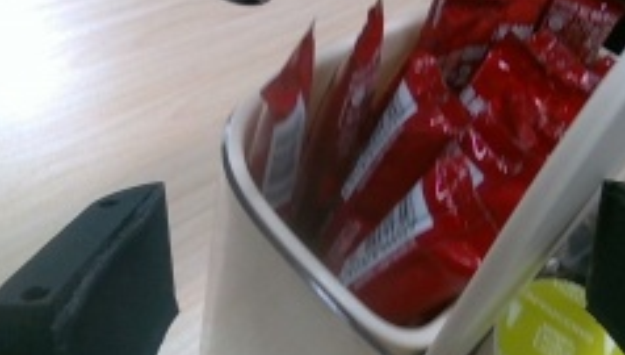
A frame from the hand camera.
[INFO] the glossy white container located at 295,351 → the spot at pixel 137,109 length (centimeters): 23.1
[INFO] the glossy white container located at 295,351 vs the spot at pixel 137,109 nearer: glossy white container located at 295,351
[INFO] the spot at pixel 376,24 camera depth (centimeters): 14.3
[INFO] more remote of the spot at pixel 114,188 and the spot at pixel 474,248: spot at pixel 114,188
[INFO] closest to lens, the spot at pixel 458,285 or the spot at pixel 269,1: spot at pixel 458,285
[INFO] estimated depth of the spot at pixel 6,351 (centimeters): 6.5
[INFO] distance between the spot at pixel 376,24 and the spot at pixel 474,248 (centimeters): 6.3
